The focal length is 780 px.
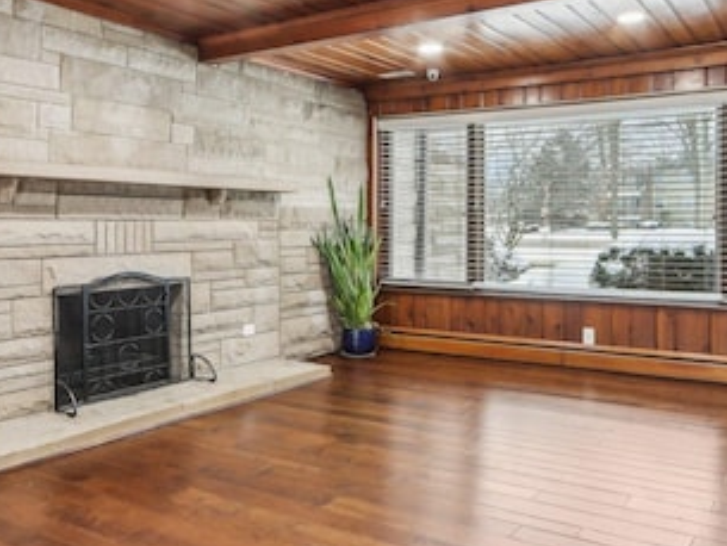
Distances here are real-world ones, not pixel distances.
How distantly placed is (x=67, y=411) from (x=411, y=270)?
3453 mm

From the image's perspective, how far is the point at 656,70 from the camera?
5.51 m

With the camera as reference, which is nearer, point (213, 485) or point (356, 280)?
point (213, 485)

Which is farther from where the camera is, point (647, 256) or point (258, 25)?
point (647, 256)

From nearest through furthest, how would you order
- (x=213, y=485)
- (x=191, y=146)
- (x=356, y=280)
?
(x=213, y=485)
(x=191, y=146)
(x=356, y=280)

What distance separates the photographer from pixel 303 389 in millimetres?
5218

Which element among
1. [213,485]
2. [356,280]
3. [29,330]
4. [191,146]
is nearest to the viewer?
[213,485]

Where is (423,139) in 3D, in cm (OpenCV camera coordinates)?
(52, -118, 677)

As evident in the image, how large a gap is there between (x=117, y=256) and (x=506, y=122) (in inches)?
131

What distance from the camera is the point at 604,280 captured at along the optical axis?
5.97m

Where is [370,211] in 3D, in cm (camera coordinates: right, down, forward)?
(6, -57, 695)

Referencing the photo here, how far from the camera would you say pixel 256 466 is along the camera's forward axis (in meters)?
3.65

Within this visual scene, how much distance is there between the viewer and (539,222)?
6231mm

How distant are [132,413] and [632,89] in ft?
13.5

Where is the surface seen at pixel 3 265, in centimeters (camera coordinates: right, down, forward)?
(-184, -4, 394)

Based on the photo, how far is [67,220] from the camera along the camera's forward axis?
4.24m

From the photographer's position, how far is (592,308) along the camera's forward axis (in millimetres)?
5972

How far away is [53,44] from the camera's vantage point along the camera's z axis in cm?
413

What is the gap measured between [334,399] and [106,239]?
1708 millimetres

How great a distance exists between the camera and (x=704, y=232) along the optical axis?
5.54m

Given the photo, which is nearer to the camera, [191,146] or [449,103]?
[191,146]

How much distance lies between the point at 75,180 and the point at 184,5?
1.16 metres

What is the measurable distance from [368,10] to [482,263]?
9.23ft
